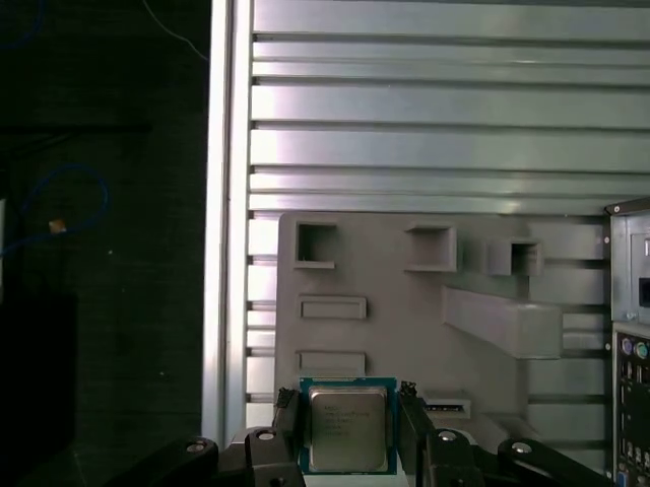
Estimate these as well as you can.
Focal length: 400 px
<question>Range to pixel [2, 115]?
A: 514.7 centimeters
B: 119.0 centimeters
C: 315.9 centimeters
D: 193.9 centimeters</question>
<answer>B</answer>
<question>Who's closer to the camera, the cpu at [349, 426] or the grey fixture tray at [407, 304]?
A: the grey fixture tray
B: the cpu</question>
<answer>B</answer>
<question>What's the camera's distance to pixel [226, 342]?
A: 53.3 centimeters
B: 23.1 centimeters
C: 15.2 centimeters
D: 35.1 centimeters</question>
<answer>D</answer>
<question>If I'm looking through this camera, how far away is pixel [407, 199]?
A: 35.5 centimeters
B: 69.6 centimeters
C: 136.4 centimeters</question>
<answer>A</answer>
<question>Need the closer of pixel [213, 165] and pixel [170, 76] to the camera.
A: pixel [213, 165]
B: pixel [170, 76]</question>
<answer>A</answer>
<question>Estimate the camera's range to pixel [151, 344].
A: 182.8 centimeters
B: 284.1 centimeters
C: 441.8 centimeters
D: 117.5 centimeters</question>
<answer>D</answer>
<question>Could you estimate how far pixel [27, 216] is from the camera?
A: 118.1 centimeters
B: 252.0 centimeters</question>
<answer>A</answer>
